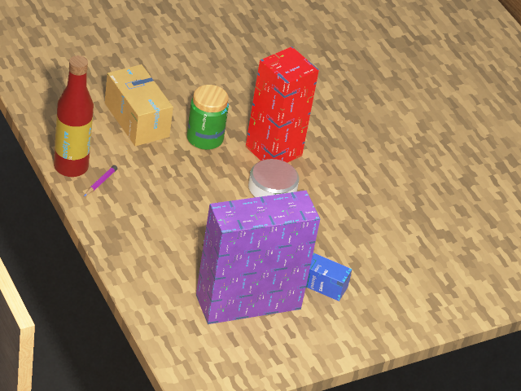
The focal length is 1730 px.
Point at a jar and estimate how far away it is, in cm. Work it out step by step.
Position in the image: (207, 117)
Edges: (203, 148), (212, 84)
Apparent size = √((212 − 203)² + (148 − 84)²) = 65 px
True size ≈ 11.4 cm
Depth = focal length × true size ÷ apparent size = 1730 × 11.4 ÷ 65 = 303.4 cm
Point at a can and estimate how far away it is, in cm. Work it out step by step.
Position in the image: (273, 177)
Edges: (249, 180), (297, 173)
Apparent size = √((297 − 249)² + (180 − 173)²) = 49 px
True size ≈ 8.6 cm
Depth = focal length × true size ÷ apparent size = 1730 × 8.6 ÷ 49 = 303.6 cm
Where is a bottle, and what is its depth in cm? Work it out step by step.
Position in the image: (74, 122)
Edges: (57, 115), (92, 117)
Apparent size = √((92 − 57)² + (117 − 115)²) = 35 px
True size ≈ 5.8 cm
Depth = focal length × true size ÷ apparent size = 1730 × 5.8 ÷ 35 = 286.7 cm
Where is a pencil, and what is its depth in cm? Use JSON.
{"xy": [102, 179], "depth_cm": 294.2}
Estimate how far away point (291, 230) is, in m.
2.65
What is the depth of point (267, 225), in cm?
262.9
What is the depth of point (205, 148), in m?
3.04
